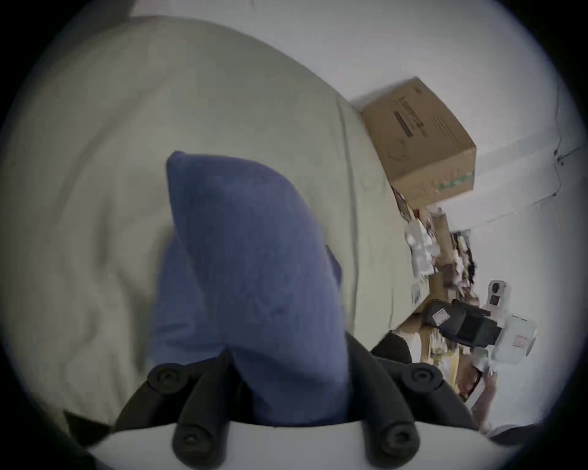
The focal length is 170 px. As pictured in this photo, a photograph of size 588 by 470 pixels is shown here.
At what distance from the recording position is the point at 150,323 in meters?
0.105

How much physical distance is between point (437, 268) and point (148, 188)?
6.546 feet

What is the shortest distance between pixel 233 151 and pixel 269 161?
0.062 meters

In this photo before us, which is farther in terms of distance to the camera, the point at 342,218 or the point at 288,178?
the point at 342,218

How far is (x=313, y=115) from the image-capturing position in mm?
416

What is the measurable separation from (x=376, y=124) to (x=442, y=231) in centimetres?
124.7

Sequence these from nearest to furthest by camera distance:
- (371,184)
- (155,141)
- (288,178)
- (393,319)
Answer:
(155,141), (288,178), (393,319), (371,184)

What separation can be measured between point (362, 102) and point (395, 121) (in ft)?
0.946

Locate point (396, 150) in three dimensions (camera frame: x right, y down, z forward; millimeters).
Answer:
(526, -441, 729)

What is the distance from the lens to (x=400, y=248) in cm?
59.1

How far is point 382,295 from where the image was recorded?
0.388 metres

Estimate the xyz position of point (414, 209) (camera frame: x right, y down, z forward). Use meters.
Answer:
(0.841, -0.188, 1.028)

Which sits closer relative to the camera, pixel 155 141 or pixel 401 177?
pixel 155 141

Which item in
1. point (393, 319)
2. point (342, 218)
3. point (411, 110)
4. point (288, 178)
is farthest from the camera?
point (411, 110)

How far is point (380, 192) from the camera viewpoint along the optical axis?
1.915ft

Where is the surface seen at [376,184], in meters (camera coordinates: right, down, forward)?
(0.305, -0.189, 0.580)

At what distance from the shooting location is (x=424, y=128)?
60.1cm

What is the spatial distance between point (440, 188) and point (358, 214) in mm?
810

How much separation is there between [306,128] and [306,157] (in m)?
0.110

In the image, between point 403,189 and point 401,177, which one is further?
point 403,189

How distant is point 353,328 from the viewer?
0.932 feet

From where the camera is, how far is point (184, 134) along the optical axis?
0.173 meters

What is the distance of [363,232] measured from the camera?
39.0 cm
